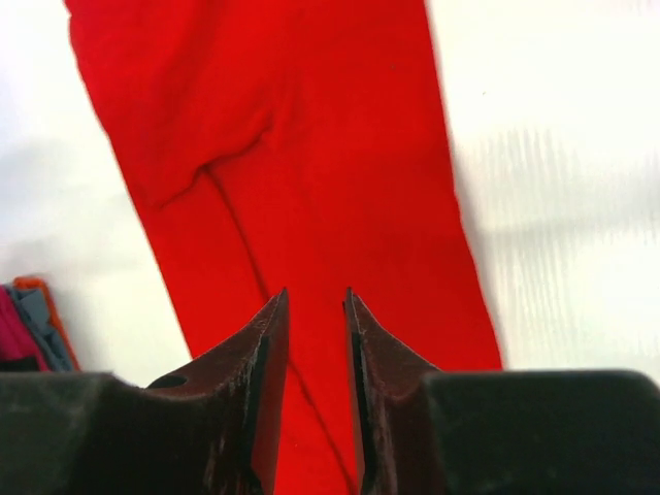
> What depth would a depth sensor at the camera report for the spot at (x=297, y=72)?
241 mm
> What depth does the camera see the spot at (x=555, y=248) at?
207 mm
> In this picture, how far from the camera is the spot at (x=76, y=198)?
379 mm
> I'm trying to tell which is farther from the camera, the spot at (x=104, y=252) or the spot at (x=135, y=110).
the spot at (x=104, y=252)
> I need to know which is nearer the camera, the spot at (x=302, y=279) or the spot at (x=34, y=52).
the spot at (x=302, y=279)
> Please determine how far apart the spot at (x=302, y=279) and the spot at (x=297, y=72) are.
132 mm
